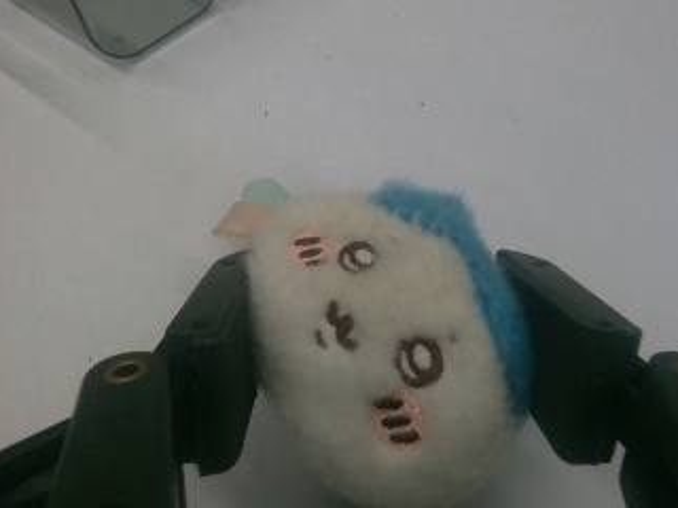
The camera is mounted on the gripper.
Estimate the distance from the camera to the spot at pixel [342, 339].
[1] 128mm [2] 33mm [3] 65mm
3
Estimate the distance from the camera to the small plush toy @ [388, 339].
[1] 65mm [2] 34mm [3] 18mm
1
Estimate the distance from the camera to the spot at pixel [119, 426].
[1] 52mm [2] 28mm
1
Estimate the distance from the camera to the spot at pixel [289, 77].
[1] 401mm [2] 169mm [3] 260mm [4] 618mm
2
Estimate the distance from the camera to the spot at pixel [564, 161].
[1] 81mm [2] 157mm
2
